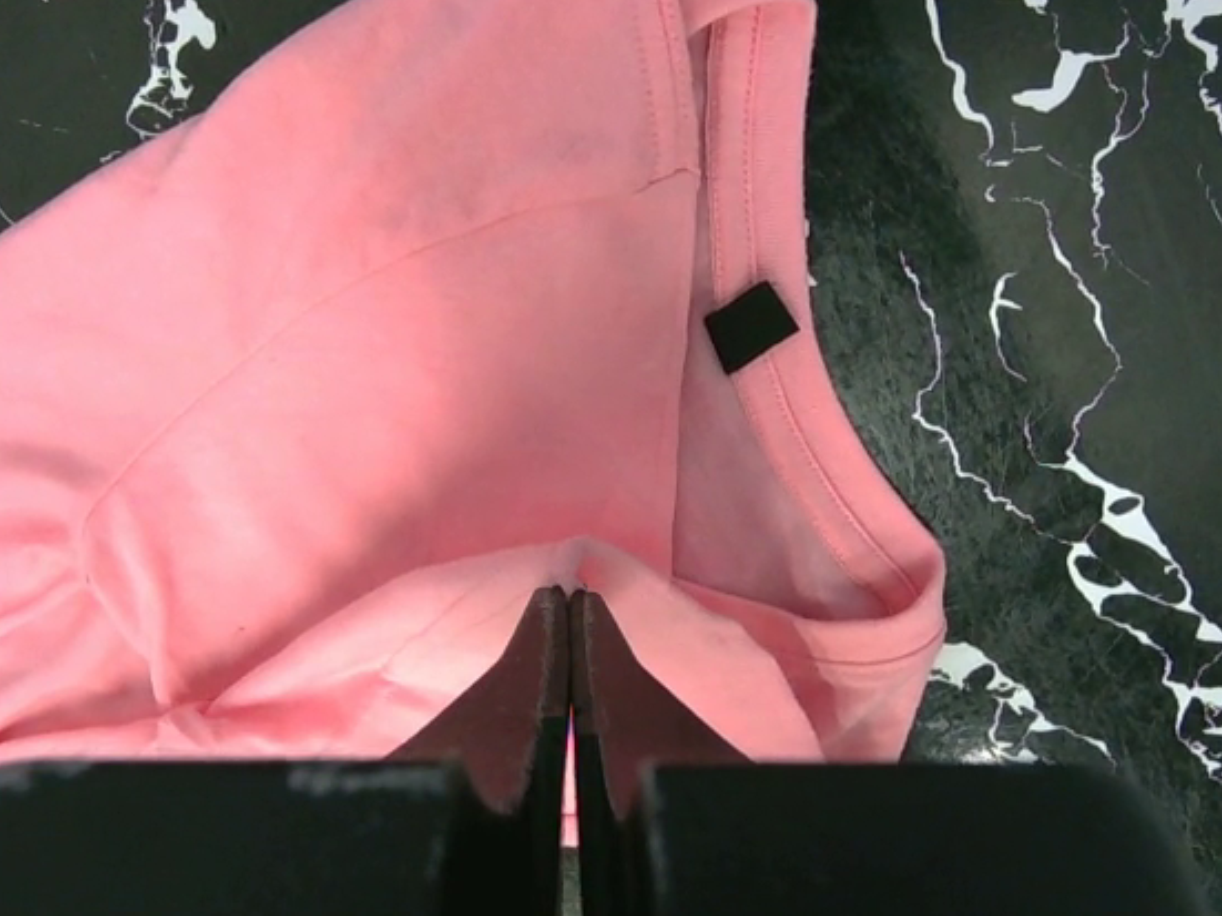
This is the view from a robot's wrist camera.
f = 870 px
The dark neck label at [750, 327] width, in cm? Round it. 2 cm
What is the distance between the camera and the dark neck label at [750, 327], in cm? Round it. 21 cm
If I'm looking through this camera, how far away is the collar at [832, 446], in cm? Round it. 23 cm
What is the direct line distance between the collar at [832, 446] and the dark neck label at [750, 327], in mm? 39 mm
